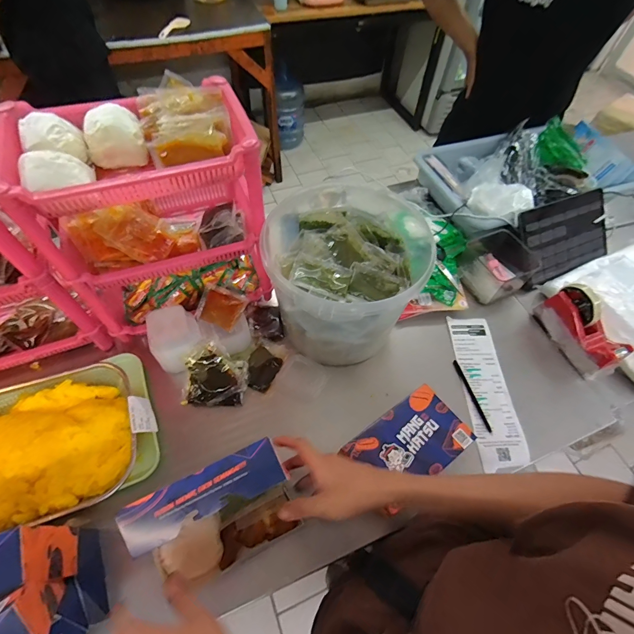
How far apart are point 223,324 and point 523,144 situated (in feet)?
2.815

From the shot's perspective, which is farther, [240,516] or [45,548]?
[240,516]

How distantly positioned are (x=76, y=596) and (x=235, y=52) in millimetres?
2171

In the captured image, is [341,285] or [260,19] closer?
[341,285]

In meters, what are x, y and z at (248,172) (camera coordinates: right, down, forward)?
(-0.091, -0.192, 0.472)

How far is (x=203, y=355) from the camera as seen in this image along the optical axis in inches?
23.36

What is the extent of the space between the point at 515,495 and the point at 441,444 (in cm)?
16.1

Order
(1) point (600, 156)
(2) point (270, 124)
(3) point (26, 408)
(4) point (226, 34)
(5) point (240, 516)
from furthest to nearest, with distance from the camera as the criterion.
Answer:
(2) point (270, 124) > (4) point (226, 34) > (1) point (600, 156) > (3) point (26, 408) > (5) point (240, 516)

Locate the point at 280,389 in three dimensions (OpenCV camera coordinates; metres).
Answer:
(-0.064, 0.127, 0.622)

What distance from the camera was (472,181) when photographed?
2.473 feet

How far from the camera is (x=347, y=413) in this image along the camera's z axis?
0.630 m

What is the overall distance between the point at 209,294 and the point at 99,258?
17.5 centimetres

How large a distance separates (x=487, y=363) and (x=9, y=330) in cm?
86.6

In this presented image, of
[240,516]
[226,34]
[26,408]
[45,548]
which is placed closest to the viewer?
[45,548]

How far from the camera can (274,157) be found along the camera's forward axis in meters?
2.245

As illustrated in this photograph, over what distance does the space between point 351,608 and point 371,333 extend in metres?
0.341

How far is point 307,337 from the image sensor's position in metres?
0.579

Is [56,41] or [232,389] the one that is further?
[56,41]

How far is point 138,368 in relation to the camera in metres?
0.606

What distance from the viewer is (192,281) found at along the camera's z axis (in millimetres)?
694

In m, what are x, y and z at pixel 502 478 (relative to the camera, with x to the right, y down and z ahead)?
(0.203, 0.178, 0.386)

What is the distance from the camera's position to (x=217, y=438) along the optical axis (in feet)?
1.925

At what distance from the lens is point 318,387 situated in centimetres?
64.0
